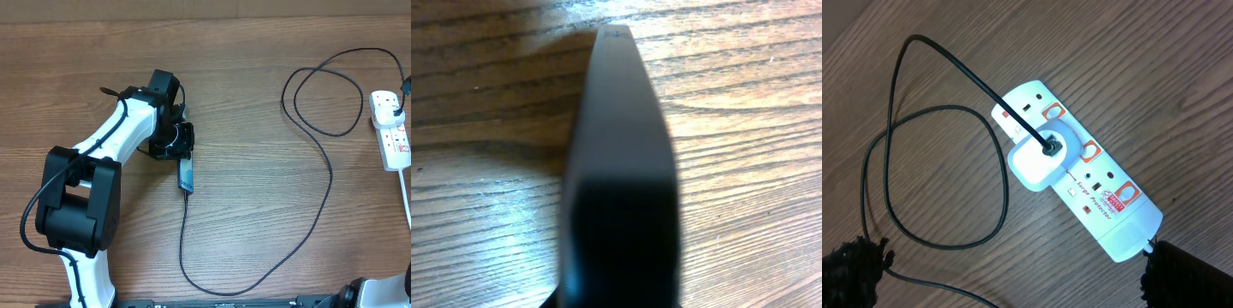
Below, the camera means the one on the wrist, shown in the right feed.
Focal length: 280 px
Sideways, where's the switch located at (x=1090, y=151) compared to the fingertips?
(A) 7.3 centimeters to the right (B) 7.3 centimeters to the left
-> A
left/right distance from the fingertips to the socket located at (x=1110, y=217)
(A) 8.9 centimeters to the right (B) 8.9 centimeters to the left
-> A
From the tips of the fingers, how far forward along the approach axis is the socket located at (x=1110, y=217)?
(A) 24.2 centimeters (B) 66.0 centimeters (C) 39.9 centimeters (D) 14.6 centimeters
-> D
Is the gripper going to be short of the switch located at (x=1090, y=151) even after moving 13 centimeters in the direction it points?
(A) No (B) Yes
-> B
